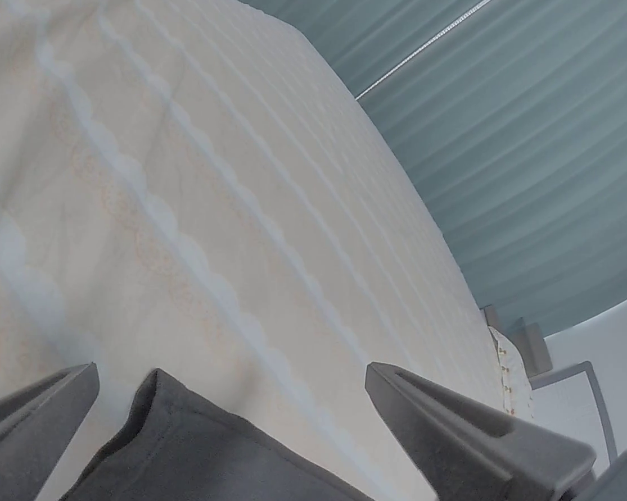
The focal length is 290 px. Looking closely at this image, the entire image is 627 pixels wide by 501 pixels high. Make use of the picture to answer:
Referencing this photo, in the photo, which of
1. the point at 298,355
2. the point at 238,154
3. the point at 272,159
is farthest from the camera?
the point at 272,159

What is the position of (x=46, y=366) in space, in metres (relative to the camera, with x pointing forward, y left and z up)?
(0.071, 0.090, -0.044)

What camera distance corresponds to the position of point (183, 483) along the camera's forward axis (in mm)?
93

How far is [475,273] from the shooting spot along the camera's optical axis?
1529 mm

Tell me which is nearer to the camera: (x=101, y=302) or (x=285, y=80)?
(x=101, y=302)

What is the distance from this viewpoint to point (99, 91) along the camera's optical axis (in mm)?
129

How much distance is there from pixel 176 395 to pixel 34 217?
9.7 centimetres

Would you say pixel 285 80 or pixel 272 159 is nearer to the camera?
pixel 272 159

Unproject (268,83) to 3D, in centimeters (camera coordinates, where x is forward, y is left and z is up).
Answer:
(36.3, 5.2, 23.0)

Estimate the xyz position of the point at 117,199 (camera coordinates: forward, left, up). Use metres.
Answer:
(0.119, 0.094, 0.025)

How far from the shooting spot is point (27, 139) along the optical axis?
3.33 inches

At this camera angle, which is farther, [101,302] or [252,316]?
[252,316]

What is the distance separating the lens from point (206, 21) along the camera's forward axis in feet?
1.014

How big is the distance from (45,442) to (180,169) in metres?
0.158

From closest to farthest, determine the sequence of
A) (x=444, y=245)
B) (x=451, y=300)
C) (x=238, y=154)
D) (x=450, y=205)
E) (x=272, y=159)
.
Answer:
(x=238, y=154)
(x=272, y=159)
(x=451, y=300)
(x=444, y=245)
(x=450, y=205)

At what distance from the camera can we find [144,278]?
0.388ft

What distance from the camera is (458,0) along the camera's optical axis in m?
0.952

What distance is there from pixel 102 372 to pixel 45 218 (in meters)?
0.069

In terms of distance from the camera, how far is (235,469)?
115mm

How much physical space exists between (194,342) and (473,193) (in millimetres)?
1497

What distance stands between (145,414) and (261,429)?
6.8 cm

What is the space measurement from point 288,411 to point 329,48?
144.1cm

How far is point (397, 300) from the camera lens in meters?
0.385
